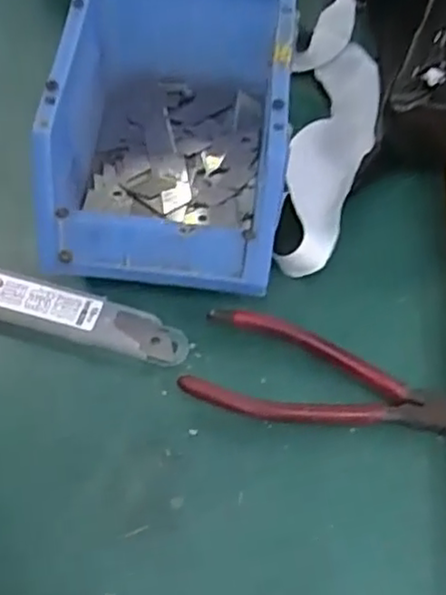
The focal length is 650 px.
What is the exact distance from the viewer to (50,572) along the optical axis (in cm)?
28.0

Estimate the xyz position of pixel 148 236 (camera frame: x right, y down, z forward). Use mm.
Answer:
(-38, -29, 335)

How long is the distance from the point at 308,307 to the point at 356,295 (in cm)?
2.8

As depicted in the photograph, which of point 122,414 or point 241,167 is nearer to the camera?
point 122,414

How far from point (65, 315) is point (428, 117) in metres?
0.222

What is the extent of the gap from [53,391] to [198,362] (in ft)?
0.250

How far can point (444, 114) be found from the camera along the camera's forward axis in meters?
0.370

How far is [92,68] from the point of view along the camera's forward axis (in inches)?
15.82

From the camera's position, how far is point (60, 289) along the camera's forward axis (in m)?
0.348

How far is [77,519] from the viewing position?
0.296 m

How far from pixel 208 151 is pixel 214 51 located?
66mm

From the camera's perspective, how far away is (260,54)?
1.406 ft

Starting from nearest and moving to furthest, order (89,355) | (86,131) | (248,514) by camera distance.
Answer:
(248,514) → (89,355) → (86,131)

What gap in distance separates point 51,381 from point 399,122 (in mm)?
233

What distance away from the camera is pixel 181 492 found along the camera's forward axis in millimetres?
303

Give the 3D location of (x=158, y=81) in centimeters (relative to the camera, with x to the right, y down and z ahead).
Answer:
(-4.2, -13.5, 44.4)

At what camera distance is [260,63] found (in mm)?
431

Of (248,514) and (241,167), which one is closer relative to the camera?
(248,514)

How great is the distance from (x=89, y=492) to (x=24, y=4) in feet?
1.165

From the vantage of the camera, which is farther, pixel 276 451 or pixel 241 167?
pixel 241 167

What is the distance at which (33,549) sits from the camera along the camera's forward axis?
0.287 m

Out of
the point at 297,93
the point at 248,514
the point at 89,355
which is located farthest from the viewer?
the point at 297,93

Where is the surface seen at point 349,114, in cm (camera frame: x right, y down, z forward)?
(8.2, -11.5, 44.3)
